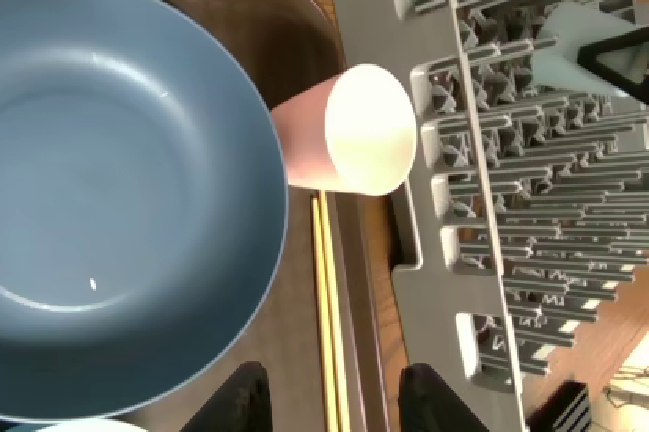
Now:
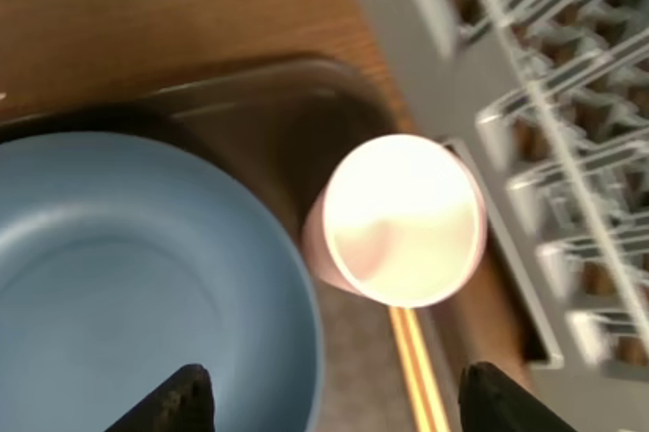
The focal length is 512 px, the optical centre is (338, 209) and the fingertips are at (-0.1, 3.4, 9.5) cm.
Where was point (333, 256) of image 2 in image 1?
[329, 148]
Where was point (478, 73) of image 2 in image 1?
[424, 36]
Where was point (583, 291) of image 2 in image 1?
[451, 213]
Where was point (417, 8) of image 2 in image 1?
out of view
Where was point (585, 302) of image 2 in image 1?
[452, 220]
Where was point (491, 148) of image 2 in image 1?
[415, 97]
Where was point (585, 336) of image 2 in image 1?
[447, 245]
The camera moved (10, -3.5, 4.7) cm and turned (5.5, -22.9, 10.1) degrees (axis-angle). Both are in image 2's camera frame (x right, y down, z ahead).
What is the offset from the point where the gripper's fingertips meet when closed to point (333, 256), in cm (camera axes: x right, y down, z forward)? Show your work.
In image 1: (329, 148)
Lens distortion: small
With the camera's turn undone = (329, 148) rotated by (-5.5, 22.9, -10.1) degrees = (535, 179)
Shift in x = 535 − 333 = 202 px
Pixels from centre = 535 − 338 = 197 px
Depth = (focal length × move right − pixels from centre × move ahead) / shift = (512 × 10 − 197 × 4.7) / 202 = (5120 − 925.9) / 202 = 4194.1 / 202 = 20.8 cm
Right of the camera = (x − centre x) × depth / focal length = (333 − 338) × 20.8 / 512 = -0.2 cm
Down from the camera = (y − centre y) × depth / focal length = (256 − 209) × 20.8 / 512 = 1.9 cm
Offset = (right, down, depth) − fingertips = (-0.2, 1.9, 20.8) − (-0.1, 3.4, 9.5) = (-0.1, -1.5, 11.3) cm
Between the fingers? no
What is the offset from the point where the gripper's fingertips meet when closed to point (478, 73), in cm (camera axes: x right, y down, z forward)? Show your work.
In image 1: (424, 36)
Lens distortion: small
With the camera's turn undone = (424, 36) rotated by (-5.5, 22.9, -10.1) degrees = (621, 35)
Shift in x = 621 − 478 = 143 px
Pixels from centre = 621 − 338 = 283 px
Depth = (focal length × move right − pixels from centre × move ahead) / shift = (512 × 10 − 283 × 4.7) / 143 = (5120 − 1330.1) / 143 = 3789.9 / 143 = 26.5 cm
Right of the camera = (x − centre x) × depth / focal length = (478 − 338) × 26.5 / 512 = 7.2 cm
Down from the camera = (y − centre y) × depth / focal length = (73 − 209) × 26.5 / 512 = -7.0 cm
Offset = (right, down, depth) − fingertips = (7.2, -7.0, 26.5) − (-0.1, 3.4, 9.5) = (7.3, -10.4, 17.0) cm
Between the fingers? no
